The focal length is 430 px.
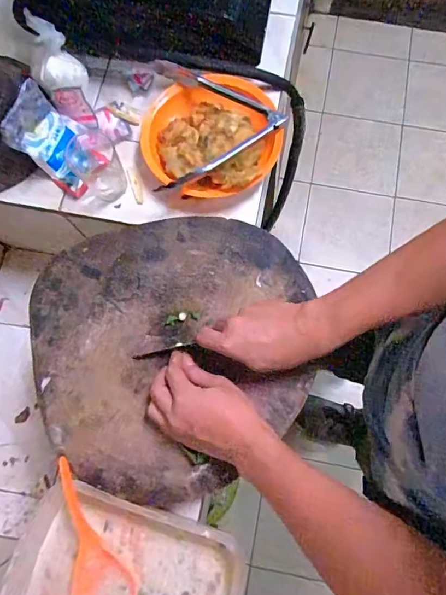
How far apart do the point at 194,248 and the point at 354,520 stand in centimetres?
35.9

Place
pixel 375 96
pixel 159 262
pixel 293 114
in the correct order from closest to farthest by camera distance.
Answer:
1. pixel 159 262
2. pixel 293 114
3. pixel 375 96

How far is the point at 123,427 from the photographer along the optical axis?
535mm

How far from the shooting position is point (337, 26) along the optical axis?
1.53 m

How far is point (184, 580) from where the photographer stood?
20.65 inches

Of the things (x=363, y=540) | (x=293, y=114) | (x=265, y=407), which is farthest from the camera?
(x=293, y=114)

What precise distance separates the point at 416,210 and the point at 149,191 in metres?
1.12

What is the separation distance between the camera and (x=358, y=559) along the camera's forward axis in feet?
1.14

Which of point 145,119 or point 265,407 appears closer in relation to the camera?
point 265,407

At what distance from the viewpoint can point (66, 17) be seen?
64.4cm

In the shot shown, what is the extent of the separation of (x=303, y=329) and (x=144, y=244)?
0.25 m

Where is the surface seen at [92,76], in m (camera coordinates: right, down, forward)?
(-0.216, -0.369, 0.709)

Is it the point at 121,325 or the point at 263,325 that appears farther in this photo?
the point at 121,325

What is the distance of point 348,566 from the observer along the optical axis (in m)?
0.35

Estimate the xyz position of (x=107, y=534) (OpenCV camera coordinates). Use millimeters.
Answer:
(-134, 275, 539)

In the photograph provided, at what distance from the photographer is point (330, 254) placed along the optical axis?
1420 mm

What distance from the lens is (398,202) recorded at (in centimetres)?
145.1

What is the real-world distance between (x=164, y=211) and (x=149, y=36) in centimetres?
27.5

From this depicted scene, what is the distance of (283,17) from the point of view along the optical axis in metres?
0.72

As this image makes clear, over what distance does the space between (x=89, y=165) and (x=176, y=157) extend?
0.449 feet

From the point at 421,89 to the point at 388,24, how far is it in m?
0.30

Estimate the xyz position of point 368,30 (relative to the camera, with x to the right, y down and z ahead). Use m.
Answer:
(0.549, -1.013, 1.541)

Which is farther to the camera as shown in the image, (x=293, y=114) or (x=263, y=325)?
(x=293, y=114)
